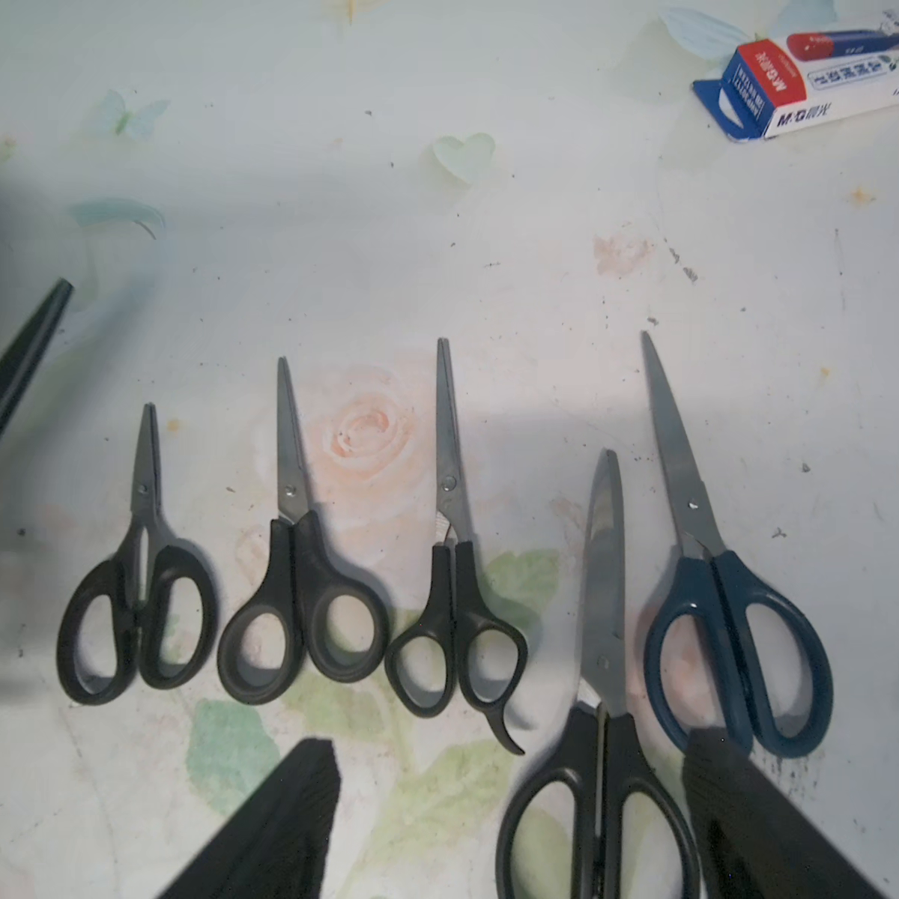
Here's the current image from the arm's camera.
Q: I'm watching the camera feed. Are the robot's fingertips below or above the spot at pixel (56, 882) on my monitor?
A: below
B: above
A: B
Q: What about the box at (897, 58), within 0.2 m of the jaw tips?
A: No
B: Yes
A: A
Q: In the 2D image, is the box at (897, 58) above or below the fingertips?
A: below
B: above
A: B
